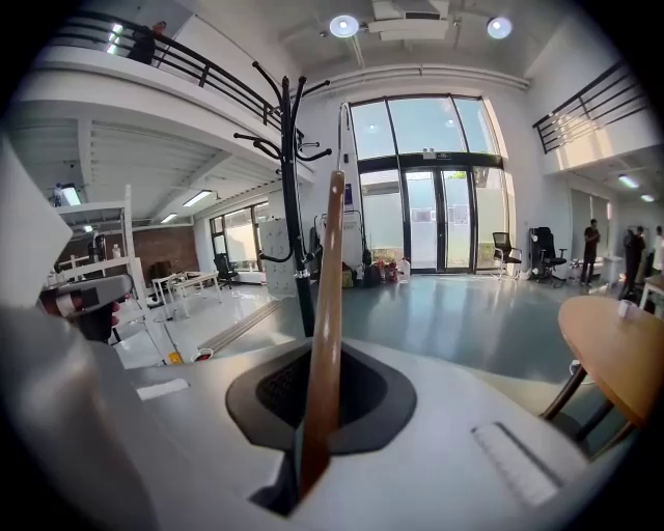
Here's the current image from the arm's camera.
Q1. Where along the depth axis is the rack at (x=296, y=208), counting from the camera in m?
A1. 0.48 m

Q2. Quick check: how far is the spot at (x=449, y=147) from the rack at (x=296, y=208) in m?
A2. 4.04 m

Q3. Find the distance between the spot at (x=457, y=202) and the camera. I need it in m.
A3. 2.74 m

Q4. How far is the spot at (x=236, y=308) from me, looking through this camera in m?
A4. 2.92 m

Q5. Which of the spot at (x=271, y=182) and the spot at (x=406, y=163) is at the front, depth-wise?
A5. the spot at (x=406, y=163)

